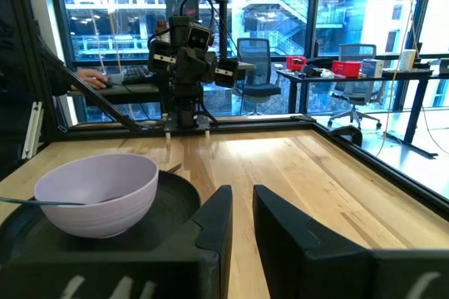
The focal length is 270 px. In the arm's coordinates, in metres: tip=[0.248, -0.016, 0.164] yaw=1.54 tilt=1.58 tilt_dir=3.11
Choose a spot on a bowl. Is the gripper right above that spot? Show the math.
Bowl: at (95, 178)
Where the gripper would land: below the picture
Offset right in the picture ≈ -0.196 m
Offset up in the picture ≈ 0.266 m
Picture right, in the arm's axes = (cos(yaw), sin(yaw)) = (cos(1.54), sin(1.54)) = (0.031, 1.000)
Picture up, in the arm's axes = (-sin(yaw), cos(yaw)) = (-1.000, 0.031)
Move = offset right × picture right + offset up × picture up = -0.196 × (0.031, 1.000) + 0.266 × (-1.000, 0.031) = (-0.272, -0.188) m
Goal = tip + move = (0.248, -0.016) + (-0.272, -0.188) = (-0.024, -0.204) m
Distance to move = √((-0.272)² + (-0.188)²) = 0.331 m
Lined up (within 0.02 m)? 0.331 ≥ 0.02, so no
